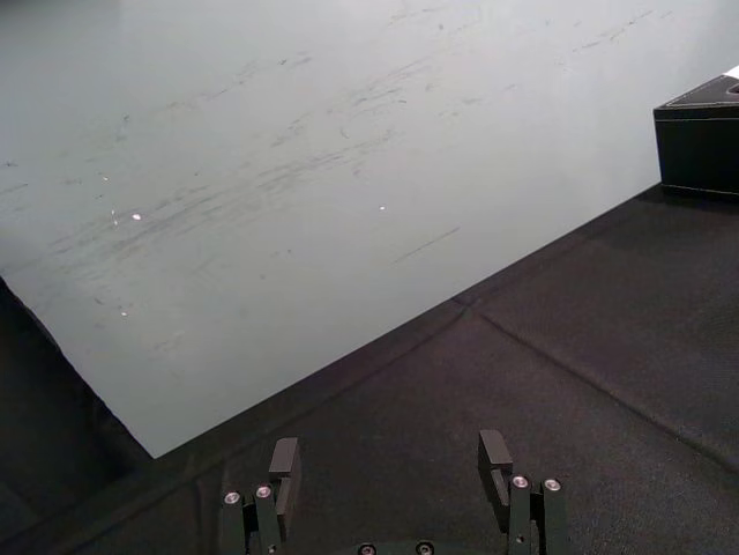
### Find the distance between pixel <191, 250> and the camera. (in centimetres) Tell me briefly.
About 63.3 cm.

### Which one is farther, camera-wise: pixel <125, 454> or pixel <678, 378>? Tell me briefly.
Farther: pixel <125, 454>

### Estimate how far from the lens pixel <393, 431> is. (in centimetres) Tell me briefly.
42.9 cm or so.

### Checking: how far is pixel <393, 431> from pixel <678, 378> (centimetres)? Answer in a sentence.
My estimate is 23.6 cm.

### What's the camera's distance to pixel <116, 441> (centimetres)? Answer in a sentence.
Pixel <116, 441> sits about 64.3 cm away.

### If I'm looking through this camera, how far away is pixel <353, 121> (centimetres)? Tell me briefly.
64.5 cm, roughly.

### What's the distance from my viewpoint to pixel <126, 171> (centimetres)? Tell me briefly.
59.1 cm, roughly.

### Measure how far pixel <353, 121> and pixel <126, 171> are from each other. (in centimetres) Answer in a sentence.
The distance is about 30.9 cm.

